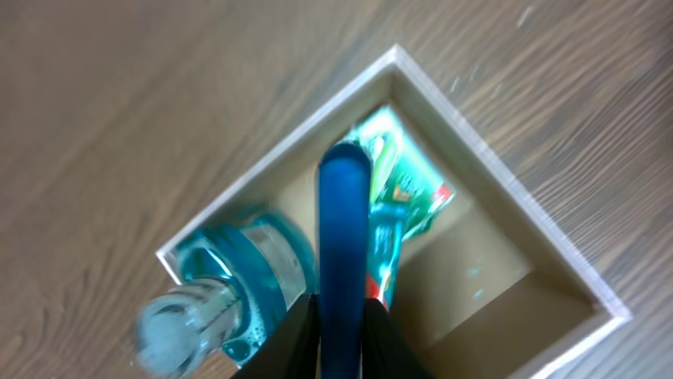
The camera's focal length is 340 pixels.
Looking at this photo, what's the depth of the spot at (x=408, y=41)?
Approximately 28.7 centimetres.
Is the spot at (x=121, y=235) in excess of 50 centimetres from the lens? Return a boolean.
false
Along the viewing direction, how far away is the spot at (x=490, y=310)?
26.9 centimetres, roughly.
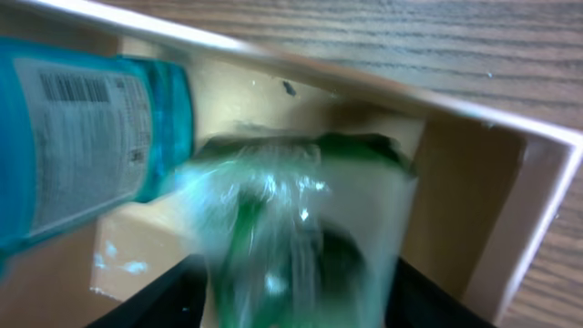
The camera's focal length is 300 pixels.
Looking at this photo, what's the depth of the spot at (x=197, y=60)?
Approximately 17.0 centimetres.
Is the spot at (x=117, y=180) in excess of 20 centimetres from the lens? Return a boolean.
false
Along the viewing direction, how far away is the spot at (x=158, y=287)?
7.0 centimetres, roughly.
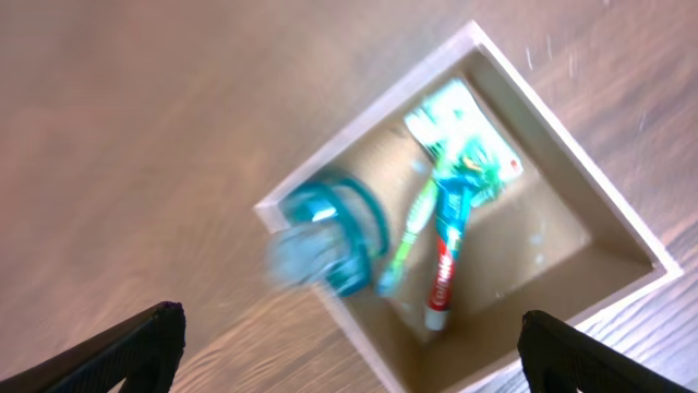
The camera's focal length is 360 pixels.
Looking at this photo, what's the depth of the spot at (x=91, y=38)?
Approximately 41.6 centimetres.
Is the spot at (x=195, y=82) in excess of 30 centimetres from the lens? Return a boolean.
true
Along the viewing direction, how far away is the spot at (x=129, y=186)?
41.6 centimetres, roughly.
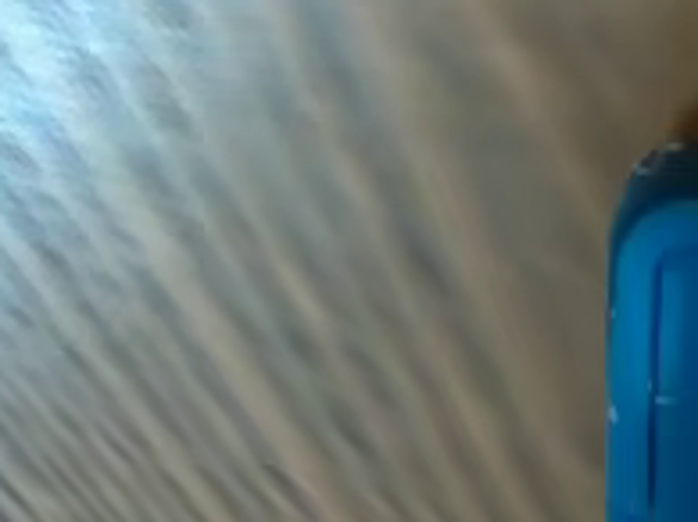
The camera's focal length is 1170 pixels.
Looking at this photo, what's the depth of the spot at (x=212, y=134)?
Approximately 7.9 centimetres.
Is the spot at (x=388, y=316) in excess of 20 centimetres from the lens? Return a boolean.
false
Along the viewing direction, how far away is the spot at (x=327, y=259)?
8.3 centimetres, roughly.
